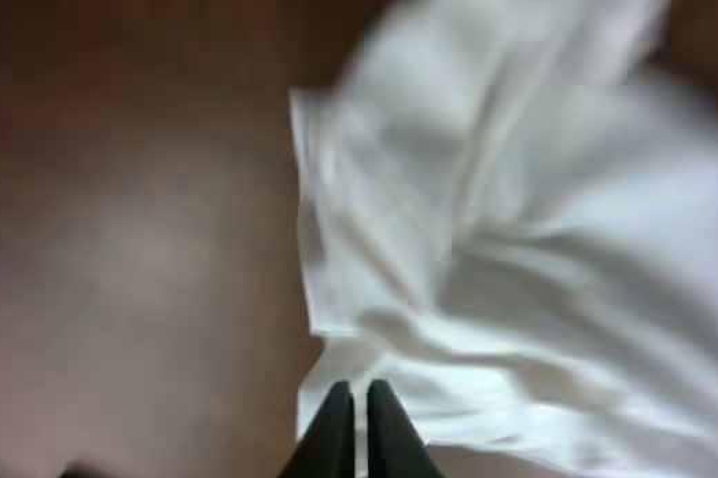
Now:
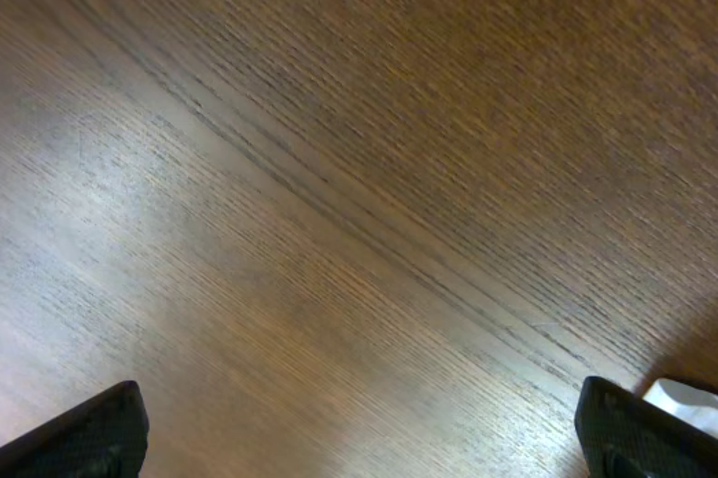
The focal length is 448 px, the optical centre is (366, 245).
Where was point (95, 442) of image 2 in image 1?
on the gripper
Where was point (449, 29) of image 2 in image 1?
out of view
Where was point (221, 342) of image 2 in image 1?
[182, 284]
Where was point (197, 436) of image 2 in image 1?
[191, 385]
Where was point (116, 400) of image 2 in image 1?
on the gripper
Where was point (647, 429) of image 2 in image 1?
on the gripper
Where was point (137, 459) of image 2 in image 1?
on the gripper
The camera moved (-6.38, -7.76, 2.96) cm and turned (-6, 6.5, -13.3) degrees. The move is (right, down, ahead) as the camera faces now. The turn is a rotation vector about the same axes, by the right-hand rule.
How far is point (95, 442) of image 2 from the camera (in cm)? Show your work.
In image 1: it moves with the camera, so can't triangulate
Estimated depth: about 7.8 cm
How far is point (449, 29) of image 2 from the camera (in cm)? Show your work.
In image 1: out of view, so can't triangulate
Estimated depth: about 13.0 cm
